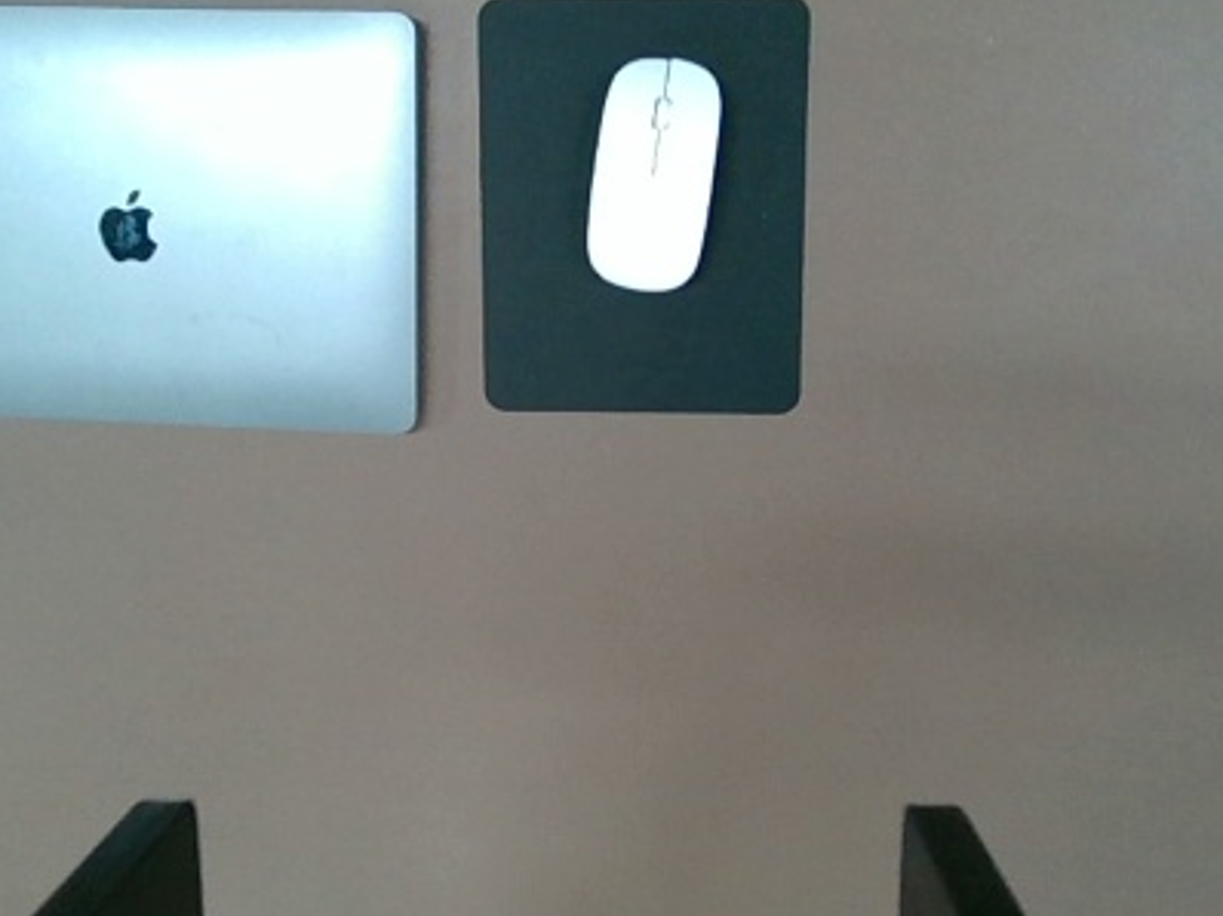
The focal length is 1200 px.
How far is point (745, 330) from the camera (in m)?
0.612
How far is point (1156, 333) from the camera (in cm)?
60.2
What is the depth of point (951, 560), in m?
0.628
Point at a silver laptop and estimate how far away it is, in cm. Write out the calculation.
Location: (133, 216)
Opposite edges: (120, 418), (128, 9)
Size in the image = √((128 − 120)² + (418 − 9)²) = 409 px
Physical size ≈ 21.1 cm
Distance from the camera = focal length × physical size ÷ size in the image = 1200 × 21.1 ÷ 409 = 61.9 cm
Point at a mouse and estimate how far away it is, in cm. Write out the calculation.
Location: (652, 185)
Opposite edges: (639, 291), (668, 59)
Size in the image = √((668 − 639)² + (291 − 59)²) = 234 px
Physical size ≈ 11.4 cm
Distance from the camera = focal length × physical size ÷ size in the image = 1200 × 11.4 ÷ 234 = 58.5 cm
